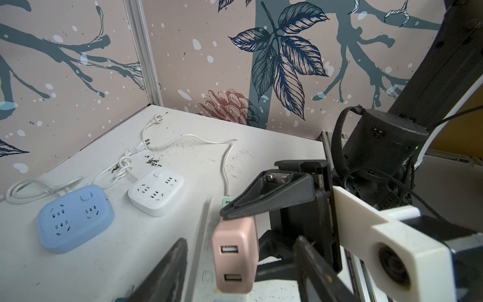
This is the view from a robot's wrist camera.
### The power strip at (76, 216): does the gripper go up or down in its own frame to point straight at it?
Down

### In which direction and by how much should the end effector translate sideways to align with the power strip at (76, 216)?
29.9 cm to the left

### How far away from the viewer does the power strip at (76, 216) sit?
Roughly 31.1 cm

